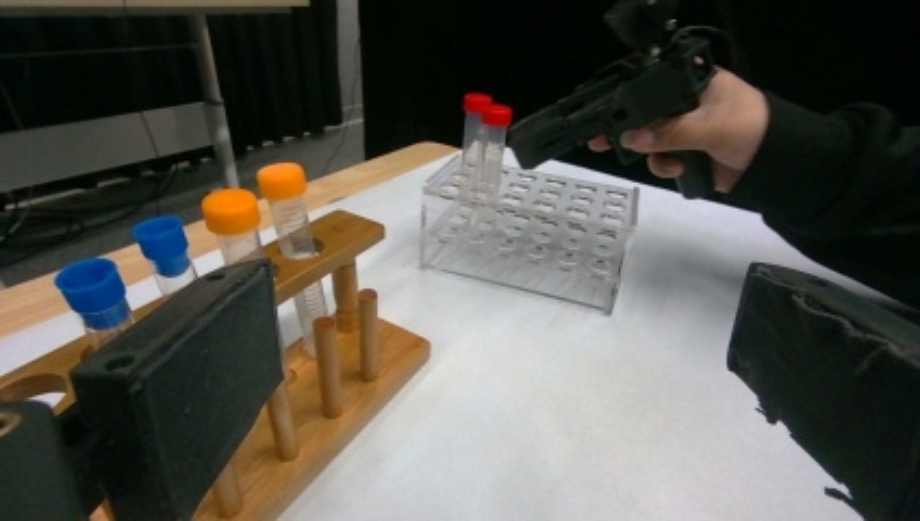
Q1. Pushing it toward the image centre, which direction does the blue cap at 157,233 go: right or left?
a) right b) left
A1. a)

Q2. Which way should the gripper drift, left or right, to steer clear of the blue cap at 157,233?
a) right b) left
A2. a)

